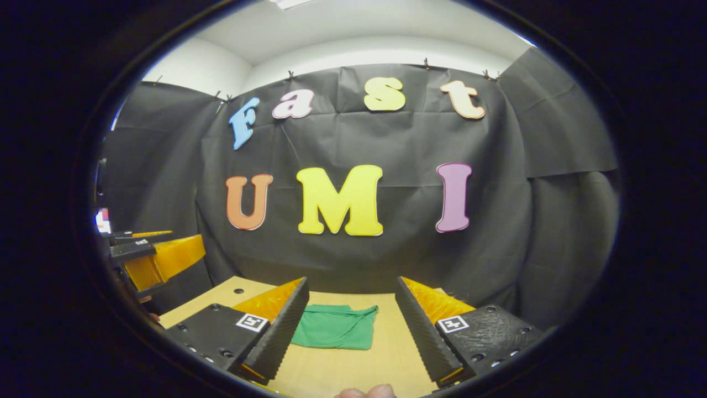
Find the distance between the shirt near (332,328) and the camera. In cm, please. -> About 47 cm.
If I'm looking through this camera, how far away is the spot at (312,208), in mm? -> About 705 mm.
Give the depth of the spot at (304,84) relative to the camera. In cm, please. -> About 75 cm.
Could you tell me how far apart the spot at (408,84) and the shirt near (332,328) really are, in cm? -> About 127 cm.
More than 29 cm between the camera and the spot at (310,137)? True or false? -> True.
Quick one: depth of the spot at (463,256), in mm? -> About 650 mm.
